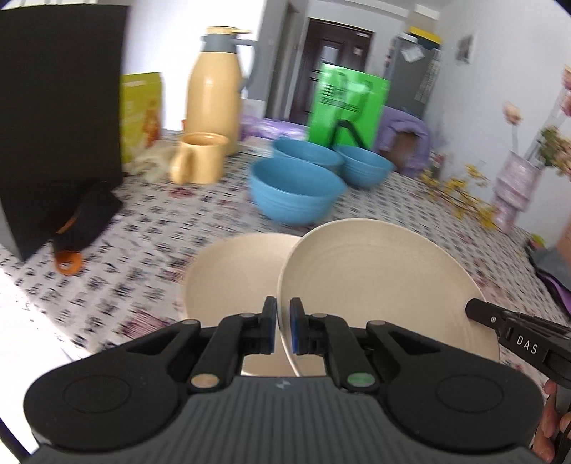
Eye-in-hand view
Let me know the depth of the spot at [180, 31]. 2234 millimeters.
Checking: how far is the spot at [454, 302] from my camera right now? 205 millimeters.
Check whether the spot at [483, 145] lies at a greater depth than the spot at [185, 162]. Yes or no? Yes.
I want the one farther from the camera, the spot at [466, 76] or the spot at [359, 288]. The spot at [466, 76].
